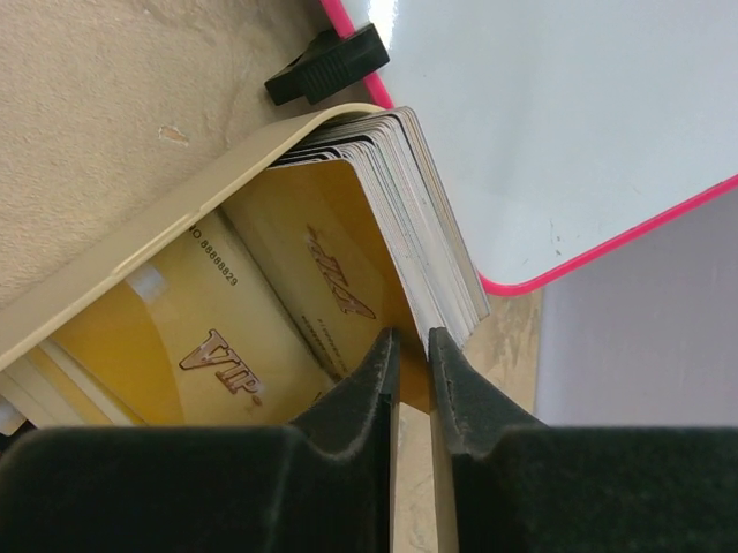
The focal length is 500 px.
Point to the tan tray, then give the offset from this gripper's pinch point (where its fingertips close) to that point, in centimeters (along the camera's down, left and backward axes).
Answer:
[151, 237], offset (-2.7, 6.4, 2.6)

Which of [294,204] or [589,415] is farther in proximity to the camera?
[589,415]

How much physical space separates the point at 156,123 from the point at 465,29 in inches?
4.16

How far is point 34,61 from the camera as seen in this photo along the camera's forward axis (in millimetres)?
139

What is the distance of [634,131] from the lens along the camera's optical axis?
193mm

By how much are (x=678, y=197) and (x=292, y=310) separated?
171mm

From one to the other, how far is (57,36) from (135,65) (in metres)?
0.02

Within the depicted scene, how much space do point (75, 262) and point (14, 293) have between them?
0.02 metres

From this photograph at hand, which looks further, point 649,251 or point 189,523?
point 649,251

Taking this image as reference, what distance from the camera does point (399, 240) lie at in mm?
146

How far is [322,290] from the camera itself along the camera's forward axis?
0.16 metres

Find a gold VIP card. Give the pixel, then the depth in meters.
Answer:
[168, 346], 0.152 meters

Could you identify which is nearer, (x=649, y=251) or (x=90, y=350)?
(x=90, y=350)

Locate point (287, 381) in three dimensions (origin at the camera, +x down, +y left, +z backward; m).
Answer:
(0.038, 0.028, -0.182)

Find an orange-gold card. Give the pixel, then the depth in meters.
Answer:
(311, 259), 0.154 meters

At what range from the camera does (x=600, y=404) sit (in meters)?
0.34

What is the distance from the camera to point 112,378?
14.2 centimetres

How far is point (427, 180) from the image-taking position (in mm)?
159

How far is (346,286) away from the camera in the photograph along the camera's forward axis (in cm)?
15.2

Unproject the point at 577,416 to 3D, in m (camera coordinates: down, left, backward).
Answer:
(0.104, -0.154, -0.354)
